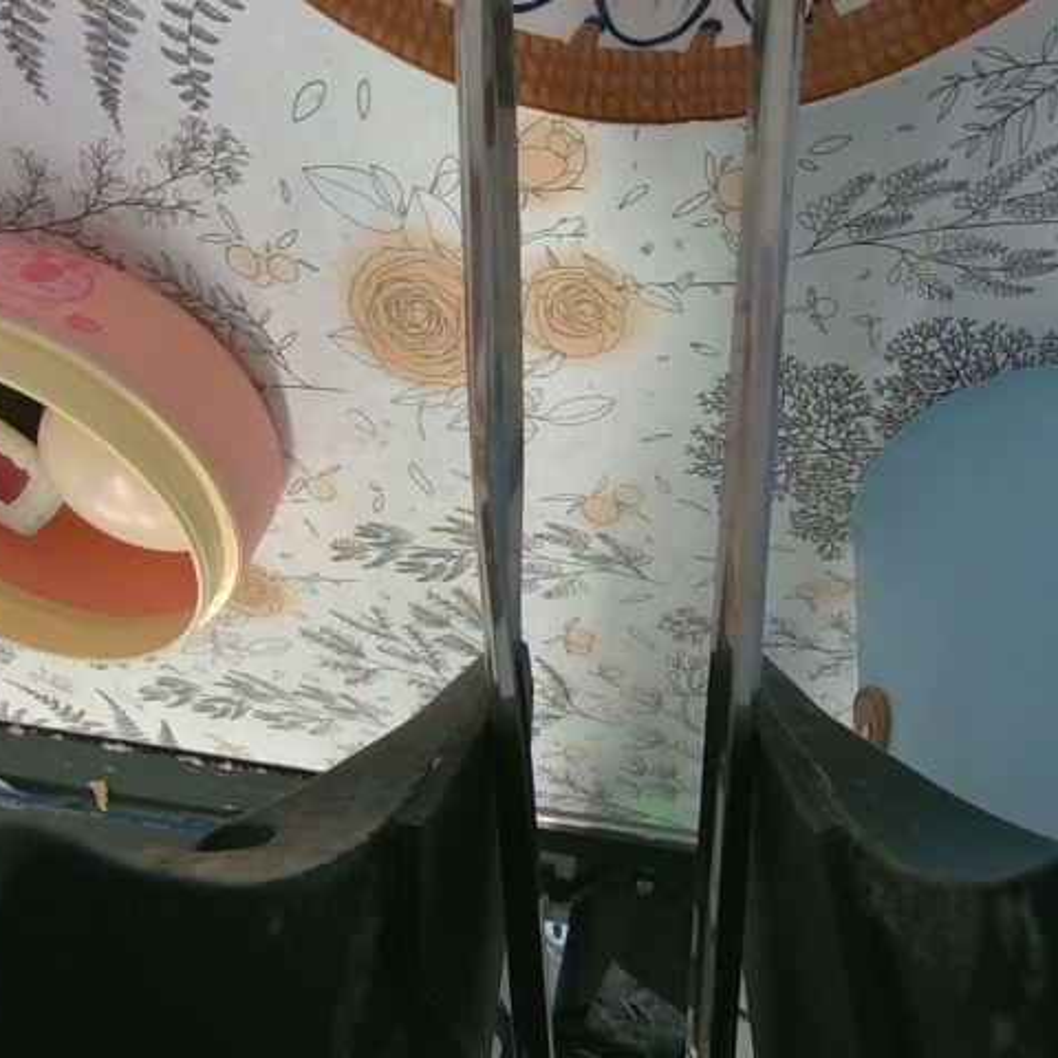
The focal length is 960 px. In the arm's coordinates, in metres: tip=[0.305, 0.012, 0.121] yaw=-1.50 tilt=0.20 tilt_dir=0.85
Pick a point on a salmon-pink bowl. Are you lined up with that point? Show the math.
Salmon-pink bowl: pixel (18, 314)
Going straight down, the gripper lands at: (694, 297)
Offset right in the picture ≈ -0.155 m
Offset up in the picture ≈ 0.006 m
Picture right, in the arm's axes = (cos(yaw), sin(yaw)) = (cos(-1.50), sin(-1.50)) = (0.071, -0.997)
Picture up, in the arm's axes = (-sin(yaw), cos(yaw)) = (0.997, 0.071)
Move = offset right · picture right + offset up · picture up = -0.155 · (0.071, -0.997) + 0.006 · (0.997, 0.071) = (-0.005, 0.155) m
Goal = tip + move = (0.305, 0.012) + (-0.005, 0.155) = (0.300, 0.167) m
Distance to move = √((-0.005)² + 0.155²) = 0.155 m
Lined up (within 0.02 m)? 0.155 ≥ 0.02, so no
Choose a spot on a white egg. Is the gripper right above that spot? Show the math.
White egg: pixel (102, 486)
Going straight down, the gripper lands at: (694, 297)
Offset right in the picture ≈ -0.149 m
Offset up in the picture ≈ -0.040 m
Picture right, in the arm's axes = (cos(yaw), sin(yaw)) = (cos(-1.50), sin(-1.50)) = (0.071, -0.997)
Picture up, in the arm's axes = (-sin(yaw), cos(yaw)) = (0.997, 0.071)
Move = offset right · picture right + offset up · picture up = -0.149 · (0.071, -0.997) + (-0.040) · (0.997, 0.071) = (-0.050, 0.146) m
Goal = tip + move = (0.305, 0.012) + (-0.050, 0.146) = (0.255, 0.158) m
Distance to move = √((-0.050)² + 0.146²) = 0.154 m
Lined up (within 0.02 m)? 0.154 ≥ 0.02, so no
